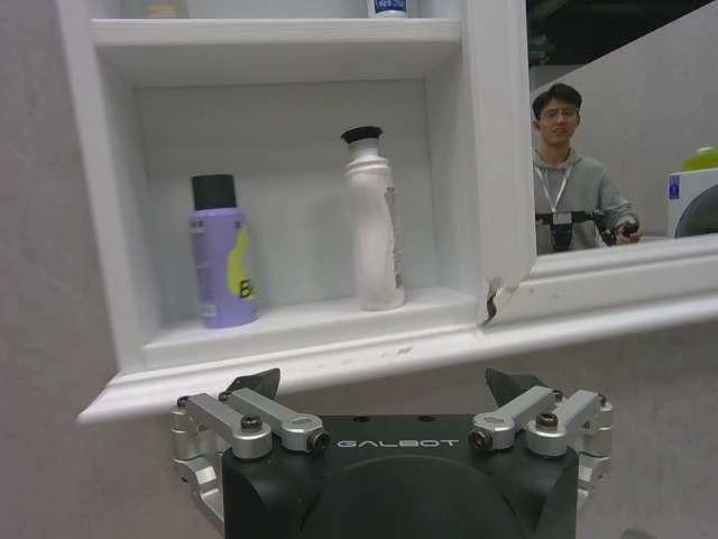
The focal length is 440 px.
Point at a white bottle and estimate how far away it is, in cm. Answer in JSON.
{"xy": [373, 191], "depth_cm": 34.2}
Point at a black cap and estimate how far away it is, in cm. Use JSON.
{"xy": [213, 190], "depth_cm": 33.7}
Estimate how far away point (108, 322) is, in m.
0.39
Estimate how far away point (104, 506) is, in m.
0.41
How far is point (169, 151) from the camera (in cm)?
38.4
